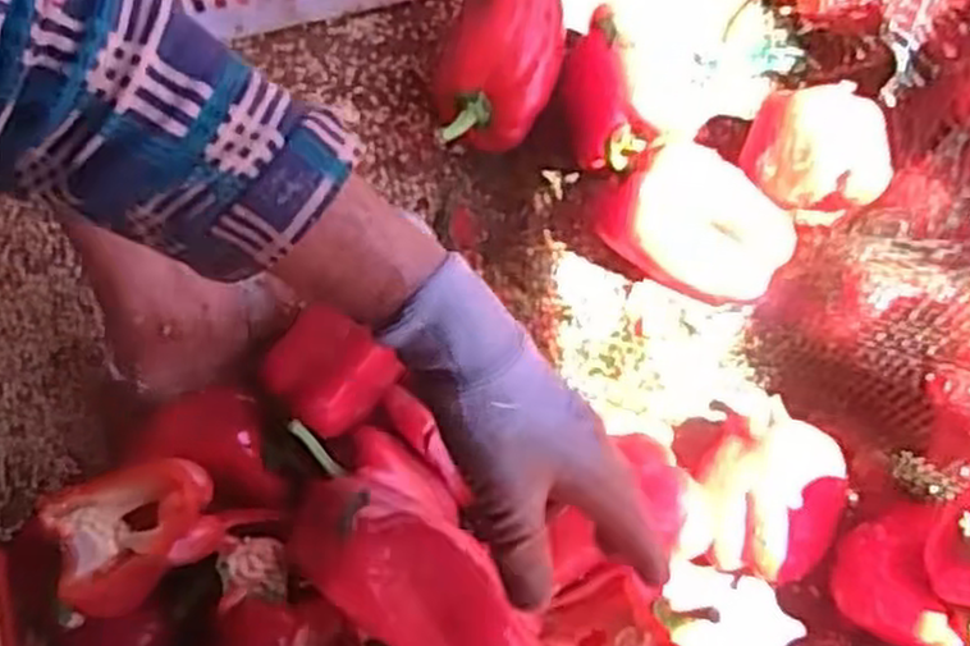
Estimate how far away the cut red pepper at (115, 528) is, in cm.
56.5
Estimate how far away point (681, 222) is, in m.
0.63
